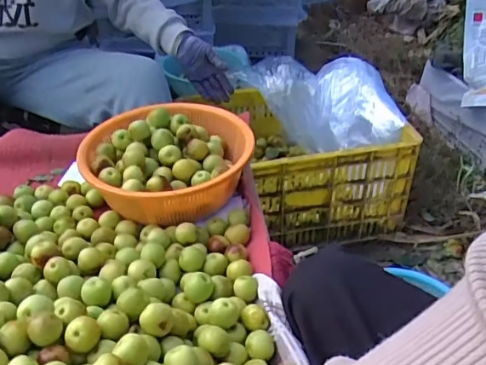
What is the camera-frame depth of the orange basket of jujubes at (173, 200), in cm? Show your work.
Edge pixels: (76, 154), (253, 154)
Actual size across the view ~ 28.3 cm
Apparent size = 253 - 76 = 177 px
Focal length ~ 490 px
Depth = focal length * actual size / apparent size = 490 * 28.3 / 177 = 78.3 cm
